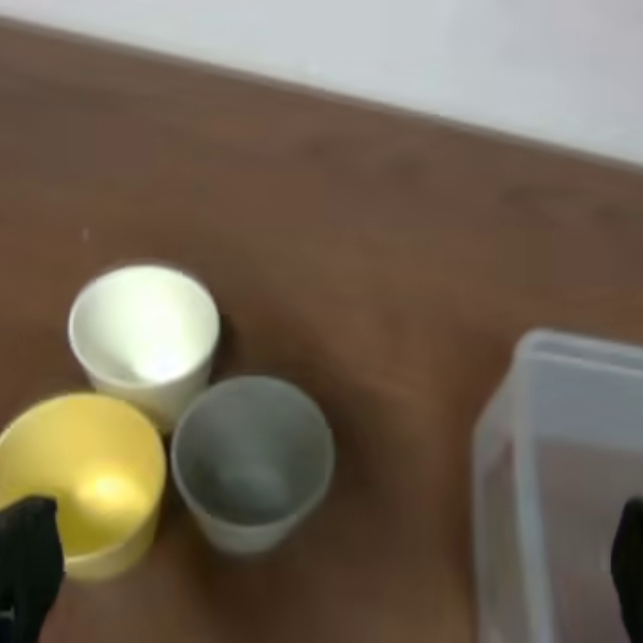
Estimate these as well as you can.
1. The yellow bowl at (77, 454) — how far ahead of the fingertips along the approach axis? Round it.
17 cm.
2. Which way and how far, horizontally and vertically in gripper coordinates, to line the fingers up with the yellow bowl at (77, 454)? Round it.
13 cm left, 12 cm down.
